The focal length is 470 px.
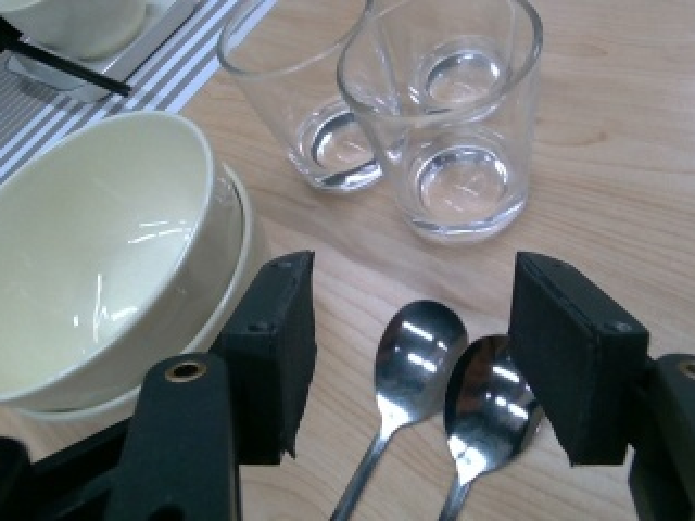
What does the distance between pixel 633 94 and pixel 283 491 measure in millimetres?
250

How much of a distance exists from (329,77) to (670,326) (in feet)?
0.547

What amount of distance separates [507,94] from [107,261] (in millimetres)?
190

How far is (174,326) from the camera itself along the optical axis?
0.509ft

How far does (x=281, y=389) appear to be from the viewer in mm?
75

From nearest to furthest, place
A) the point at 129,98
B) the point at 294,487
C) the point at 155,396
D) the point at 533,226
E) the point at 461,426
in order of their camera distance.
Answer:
the point at 155,396 → the point at 461,426 → the point at 294,487 → the point at 533,226 → the point at 129,98

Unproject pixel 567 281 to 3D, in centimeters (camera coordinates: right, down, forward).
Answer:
(4.1, 0.4, 8.6)

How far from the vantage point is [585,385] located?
2.81 inches

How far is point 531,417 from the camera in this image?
0.516ft

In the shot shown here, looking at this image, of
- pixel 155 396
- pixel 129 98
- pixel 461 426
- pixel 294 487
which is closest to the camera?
pixel 155 396

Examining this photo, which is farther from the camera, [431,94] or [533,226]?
[431,94]

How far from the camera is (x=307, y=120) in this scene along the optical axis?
216 millimetres

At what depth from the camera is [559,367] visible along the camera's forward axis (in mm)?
80

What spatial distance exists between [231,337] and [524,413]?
121 mm

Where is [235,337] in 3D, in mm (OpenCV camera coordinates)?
(-17, 12, 73)

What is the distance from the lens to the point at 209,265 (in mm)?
159

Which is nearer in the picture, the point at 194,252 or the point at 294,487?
the point at 194,252

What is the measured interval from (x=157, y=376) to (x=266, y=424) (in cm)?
1.9

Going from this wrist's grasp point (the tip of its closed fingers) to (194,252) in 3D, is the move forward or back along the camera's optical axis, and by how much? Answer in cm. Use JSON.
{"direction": "forward", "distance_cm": 3.9}

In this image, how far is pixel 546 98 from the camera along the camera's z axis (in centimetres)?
24.8

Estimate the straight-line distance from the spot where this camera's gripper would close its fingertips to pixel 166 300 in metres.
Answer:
0.078

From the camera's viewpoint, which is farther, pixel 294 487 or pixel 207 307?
pixel 294 487

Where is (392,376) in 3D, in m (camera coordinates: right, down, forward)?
(0.018, 0.046, 0.185)

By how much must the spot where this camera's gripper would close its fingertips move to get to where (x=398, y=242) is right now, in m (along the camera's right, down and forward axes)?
(0.010, -0.016, 0.120)

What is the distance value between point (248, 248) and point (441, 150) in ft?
0.258

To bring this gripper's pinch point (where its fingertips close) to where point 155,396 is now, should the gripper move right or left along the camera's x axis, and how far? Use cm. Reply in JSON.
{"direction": "left", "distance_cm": 4.1}

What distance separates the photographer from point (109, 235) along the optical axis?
227 millimetres
